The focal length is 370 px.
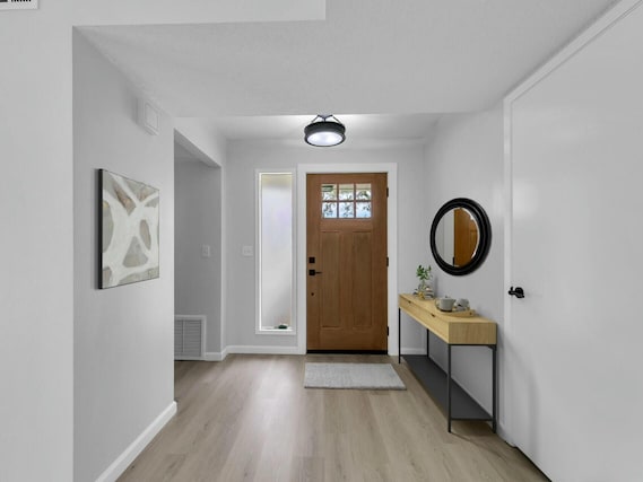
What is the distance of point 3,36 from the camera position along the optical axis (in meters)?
1.65

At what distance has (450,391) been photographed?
2.63m

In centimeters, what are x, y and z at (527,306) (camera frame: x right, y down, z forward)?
(122, 39, 227)

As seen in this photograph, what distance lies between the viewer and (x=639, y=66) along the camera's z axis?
4.88 ft

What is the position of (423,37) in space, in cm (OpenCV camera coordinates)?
(47, -95, 178)

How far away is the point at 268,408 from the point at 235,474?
0.87m

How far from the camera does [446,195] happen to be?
144 inches

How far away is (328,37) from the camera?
1754mm

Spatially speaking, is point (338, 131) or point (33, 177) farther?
point (338, 131)

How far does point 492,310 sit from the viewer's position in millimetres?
2717

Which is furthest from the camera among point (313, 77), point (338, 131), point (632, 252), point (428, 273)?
point (428, 273)

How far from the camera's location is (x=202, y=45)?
1.80 metres

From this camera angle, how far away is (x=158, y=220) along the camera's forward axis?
100 inches

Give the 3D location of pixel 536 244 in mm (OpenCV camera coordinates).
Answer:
(1215, 19, 2176)

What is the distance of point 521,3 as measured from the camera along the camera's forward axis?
1579 millimetres

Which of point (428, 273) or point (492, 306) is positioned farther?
point (428, 273)

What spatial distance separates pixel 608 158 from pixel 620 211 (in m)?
0.24

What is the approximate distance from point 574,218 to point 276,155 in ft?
10.6

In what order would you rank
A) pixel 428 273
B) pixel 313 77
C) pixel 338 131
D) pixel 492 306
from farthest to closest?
pixel 428 273
pixel 338 131
pixel 492 306
pixel 313 77

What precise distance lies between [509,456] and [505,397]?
347 mm

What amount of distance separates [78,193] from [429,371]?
3.21 metres

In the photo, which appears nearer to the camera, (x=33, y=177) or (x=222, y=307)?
(x=33, y=177)

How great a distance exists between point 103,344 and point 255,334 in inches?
103
